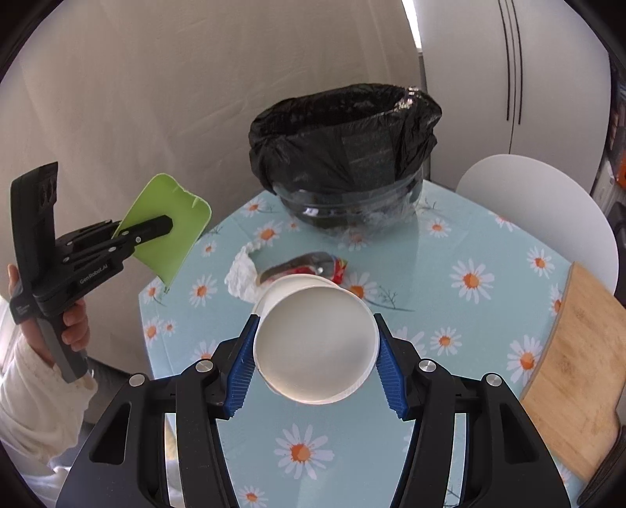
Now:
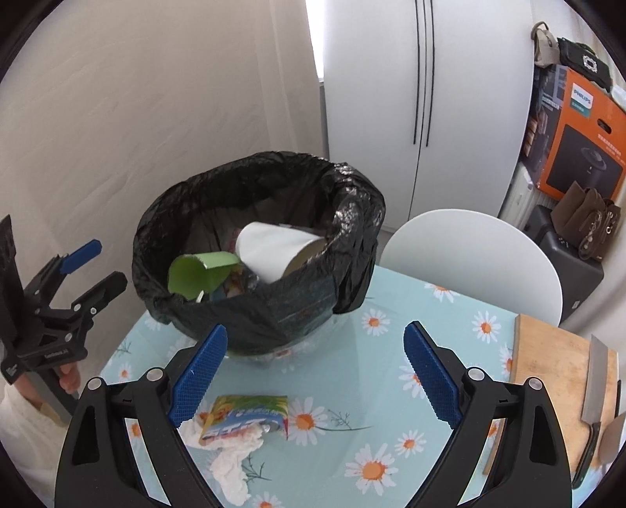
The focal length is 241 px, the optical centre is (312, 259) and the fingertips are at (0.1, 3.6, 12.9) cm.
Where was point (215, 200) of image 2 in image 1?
[318, 117]
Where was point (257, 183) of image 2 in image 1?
[353, 107]
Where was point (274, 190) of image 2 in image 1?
[366, 113]
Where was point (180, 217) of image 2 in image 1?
[288, 123]
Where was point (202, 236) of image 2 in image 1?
[306, 138]
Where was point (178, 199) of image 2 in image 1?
[288, 109]
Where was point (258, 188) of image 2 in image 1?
[353, 111]
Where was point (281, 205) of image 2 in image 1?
[372, 123]
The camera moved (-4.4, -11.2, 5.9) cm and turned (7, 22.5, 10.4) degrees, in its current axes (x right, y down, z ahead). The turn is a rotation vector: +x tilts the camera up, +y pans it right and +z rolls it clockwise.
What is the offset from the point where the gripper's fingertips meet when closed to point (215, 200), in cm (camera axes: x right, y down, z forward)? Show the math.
Match in image 1: (318, 117)
Lens distortion: too large to triangulate
Depth ≈ 31.7 cm
Right of the camera ≈ -13.8 cm
Down from the camera ≈ -8.4 cm
Offset = (right, down, depth) − fingertips = (-13.8, -8.4, 31.7) − (0.1, 3.6, 12.9) = (-13.9, -12.0, 18.8) cm
Between the fingers? no
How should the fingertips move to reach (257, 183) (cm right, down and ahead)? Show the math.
Match in image 1: (353, 107)
Lens distortion: too large to triangulate
Depth ≈ 32.4 cm
Right of the camera ≈ -7.7 cm
Down from the camera ≈ -10.8 cm
Offset = (right, down, depth) − fingertips = (-7.7, -10.8, 32.4) − (0.1, 3.6, 12.9) = (-7.8, -14.4, 19.5) cm
Between the fingers? no
